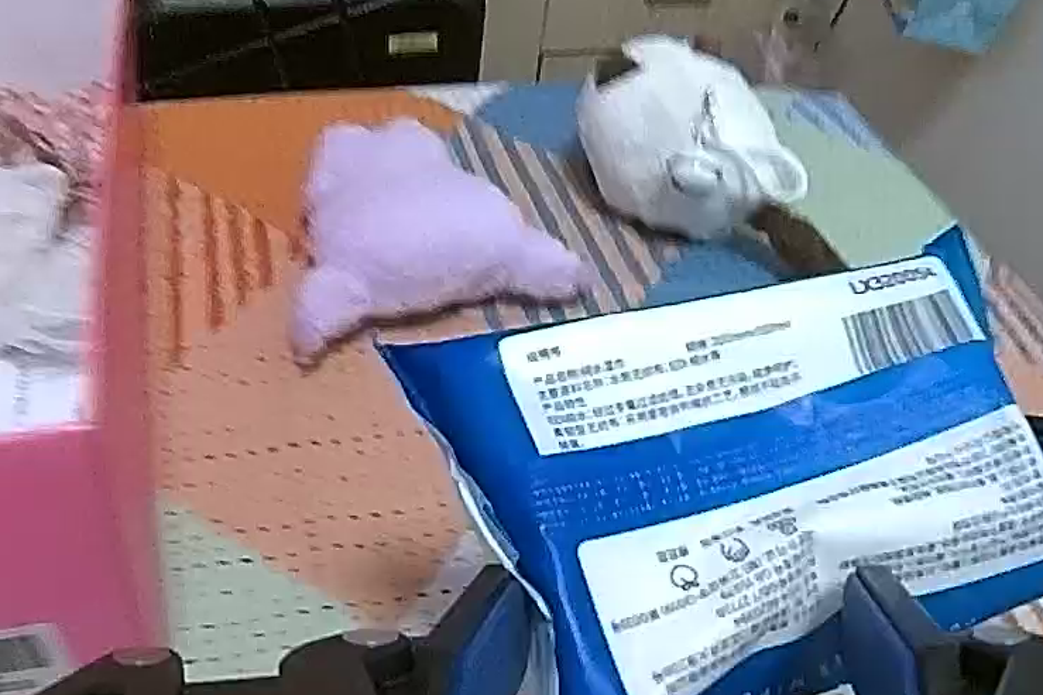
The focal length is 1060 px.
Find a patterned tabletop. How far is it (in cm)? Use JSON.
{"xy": [273, 461], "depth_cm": 29.7}
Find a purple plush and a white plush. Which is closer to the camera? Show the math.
Purple plush: pixel (414, 235), depth ≈ 33.6 cm
White plush: pixel (682, 136), depth ≈ 38.2 cm
Depths: 33.6 < 38.2
Closer to the camera: purple plush
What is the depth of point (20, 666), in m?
0.18
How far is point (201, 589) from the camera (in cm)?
25.8
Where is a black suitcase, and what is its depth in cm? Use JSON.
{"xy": [308, 9], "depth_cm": 85.8}
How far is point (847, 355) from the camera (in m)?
0.19
